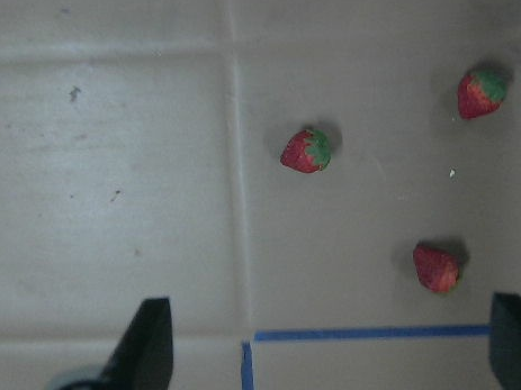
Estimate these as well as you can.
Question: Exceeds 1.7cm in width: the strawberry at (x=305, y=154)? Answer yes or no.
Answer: yes

